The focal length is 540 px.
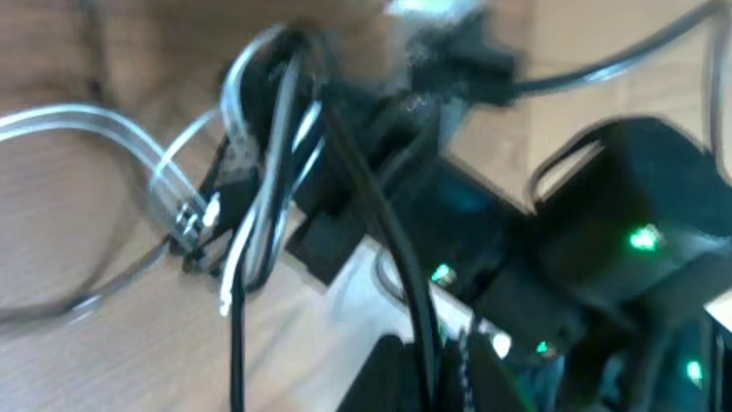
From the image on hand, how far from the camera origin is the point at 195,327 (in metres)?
0.342

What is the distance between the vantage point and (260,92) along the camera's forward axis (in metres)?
0.254

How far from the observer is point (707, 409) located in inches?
8.89

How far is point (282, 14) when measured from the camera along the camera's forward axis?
0.358 metres

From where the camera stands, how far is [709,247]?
179 mm

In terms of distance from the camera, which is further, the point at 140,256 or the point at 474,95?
the point at 140,256

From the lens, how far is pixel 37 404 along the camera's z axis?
0.884ft

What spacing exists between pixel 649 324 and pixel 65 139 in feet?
0.873

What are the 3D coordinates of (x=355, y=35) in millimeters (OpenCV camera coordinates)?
(-7, -137, 431)

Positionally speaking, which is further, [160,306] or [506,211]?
[160,306]

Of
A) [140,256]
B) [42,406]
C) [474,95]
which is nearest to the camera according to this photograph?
[474,95]

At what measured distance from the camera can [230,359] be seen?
0.359m

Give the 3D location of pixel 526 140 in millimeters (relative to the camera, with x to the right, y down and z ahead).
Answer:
(276, -112, 902)

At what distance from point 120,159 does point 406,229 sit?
14.8cm

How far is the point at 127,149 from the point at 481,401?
25.8 cm

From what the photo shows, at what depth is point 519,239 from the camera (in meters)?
0.237

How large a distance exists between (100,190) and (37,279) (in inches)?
1.82

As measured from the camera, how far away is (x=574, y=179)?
0.208 m

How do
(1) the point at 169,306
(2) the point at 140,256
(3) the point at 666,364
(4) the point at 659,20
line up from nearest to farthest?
(3) the point at 666,364 → (2) the point at 140,256 → (1) the point at 169,306 → (4) the point at 659,20

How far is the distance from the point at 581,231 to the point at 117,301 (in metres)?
0.230

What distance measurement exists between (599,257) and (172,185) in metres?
0.225

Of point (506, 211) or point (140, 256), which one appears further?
point (140, 256)

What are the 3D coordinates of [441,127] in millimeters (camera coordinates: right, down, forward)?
(30, -31, 210)
